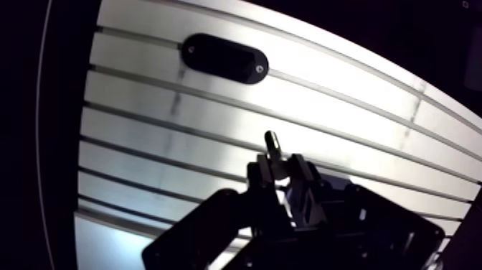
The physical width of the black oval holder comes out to 0.044 m.
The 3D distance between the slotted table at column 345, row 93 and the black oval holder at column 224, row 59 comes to 0.165 m.
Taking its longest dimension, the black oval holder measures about 0.107 m.
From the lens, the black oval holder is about 0.309 m away.
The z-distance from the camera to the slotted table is 0.341 m.
